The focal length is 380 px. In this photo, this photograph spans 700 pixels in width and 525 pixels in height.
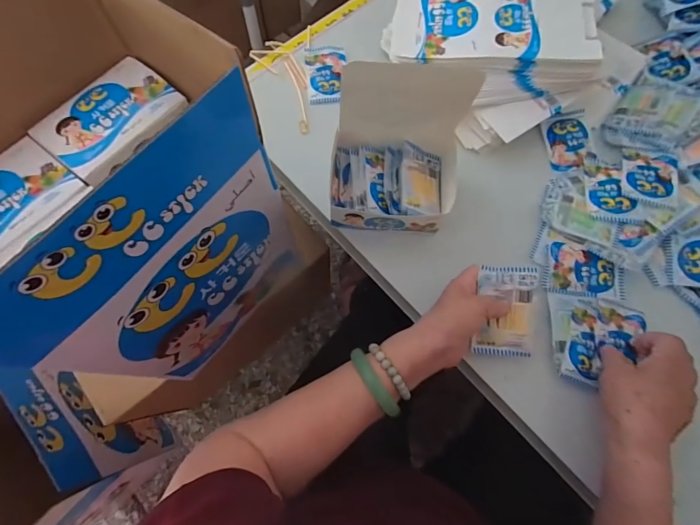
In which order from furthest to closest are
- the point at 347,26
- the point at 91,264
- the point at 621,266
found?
the point at 347,26
the point at 621,266
the point at 91,264

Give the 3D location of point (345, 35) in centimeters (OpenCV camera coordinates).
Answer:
(-1.0, -36.8, 60.2)

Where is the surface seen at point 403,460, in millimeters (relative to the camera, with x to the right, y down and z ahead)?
(74, 283, 546)

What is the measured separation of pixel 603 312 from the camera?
1.566ft

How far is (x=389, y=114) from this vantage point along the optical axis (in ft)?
1.42

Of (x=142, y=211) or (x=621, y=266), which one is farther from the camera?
(x=621, y=266)

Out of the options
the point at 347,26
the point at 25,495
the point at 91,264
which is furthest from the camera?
the point at 25,495

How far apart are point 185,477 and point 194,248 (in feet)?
0.72

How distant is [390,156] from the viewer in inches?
19.52

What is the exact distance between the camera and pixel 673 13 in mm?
611

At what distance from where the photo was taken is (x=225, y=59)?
31.1 centimetres

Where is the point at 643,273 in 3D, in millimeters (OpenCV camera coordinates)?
(365, 13, 493)

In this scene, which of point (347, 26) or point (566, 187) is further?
point (347, 26)

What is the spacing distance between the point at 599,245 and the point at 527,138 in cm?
18.4

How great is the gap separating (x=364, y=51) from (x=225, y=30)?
0.65m

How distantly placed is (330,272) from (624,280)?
30.16 inches

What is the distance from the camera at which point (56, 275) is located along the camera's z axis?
0.27 meters

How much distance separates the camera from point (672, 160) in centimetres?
52.5

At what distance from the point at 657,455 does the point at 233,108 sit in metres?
0.49

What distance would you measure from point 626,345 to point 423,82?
38.8 centimetres

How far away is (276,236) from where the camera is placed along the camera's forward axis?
564mm

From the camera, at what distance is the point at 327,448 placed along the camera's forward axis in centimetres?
36.8

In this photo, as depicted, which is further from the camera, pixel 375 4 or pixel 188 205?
pixel 375 4
